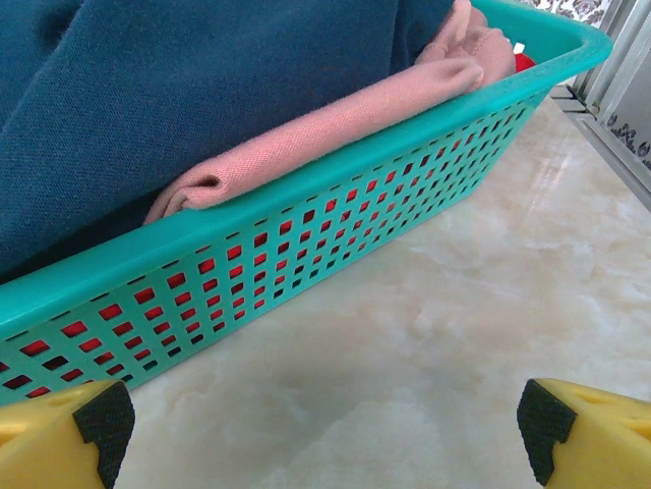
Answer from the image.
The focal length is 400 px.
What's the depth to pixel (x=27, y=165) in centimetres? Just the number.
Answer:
9.1
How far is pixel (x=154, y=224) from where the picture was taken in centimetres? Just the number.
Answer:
10.9
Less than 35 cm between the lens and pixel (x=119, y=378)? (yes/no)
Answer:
Yes.
